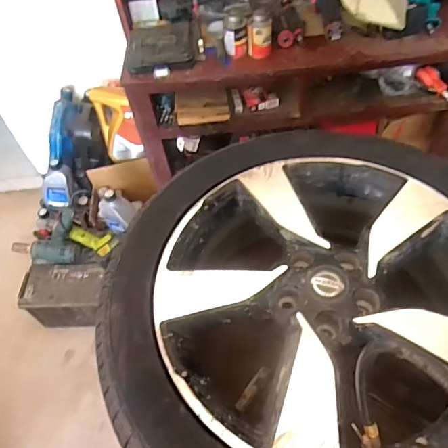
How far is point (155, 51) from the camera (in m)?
1.17
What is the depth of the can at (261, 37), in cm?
112.7
